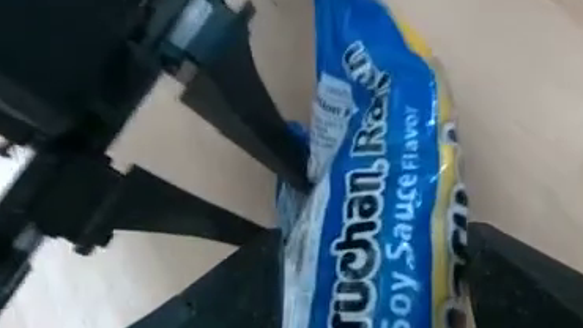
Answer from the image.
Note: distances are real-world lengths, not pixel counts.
Euclidean distance point x=249, y=212 to point x=152, y=2 = 106 mm
direct distance point x=435, y=287–point x=147, y=112 = 183 mm
estimated 3D distance, point x=484, y=114 to point x=3, y=11 = 142 mm
point x=435, y=287 depth (from camera) = 109 mm
